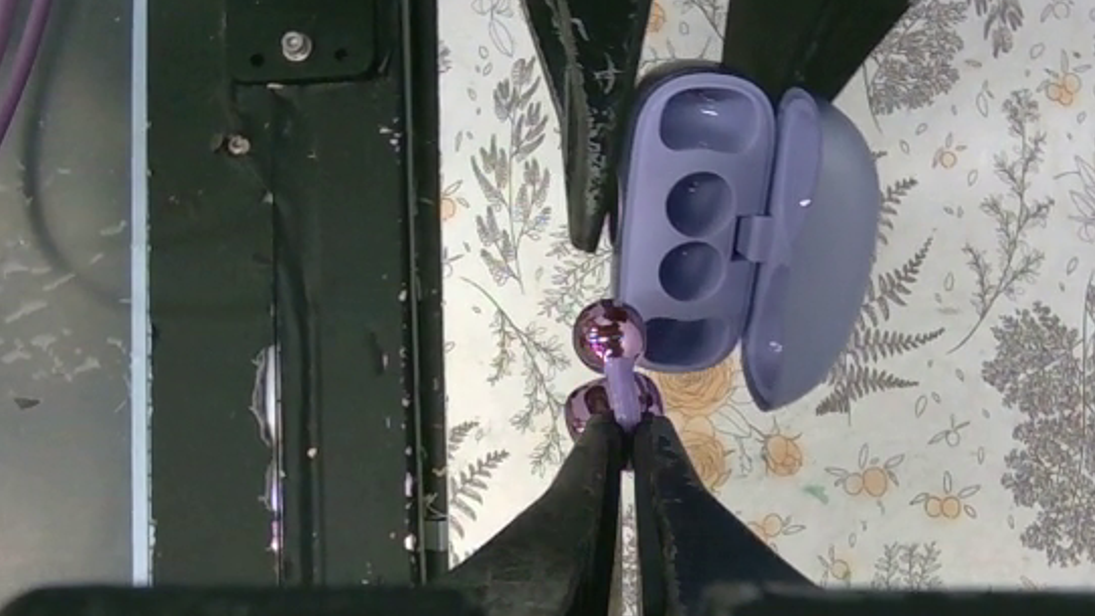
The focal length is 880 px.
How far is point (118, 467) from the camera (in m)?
0.400
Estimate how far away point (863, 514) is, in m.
0.401
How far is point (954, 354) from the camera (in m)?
0.407
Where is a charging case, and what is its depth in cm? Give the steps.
Position in the image: (748, 172)
Opposite edges: (720, 360), (767, 96)
Apparent span = √((767 - 720)² + (360 - 96)²) = 268 px
Real span ≈ 5.6 cm
Depth = focal length · real span / apparent span = 880 · 5.6 / 268 = 18.4 cm
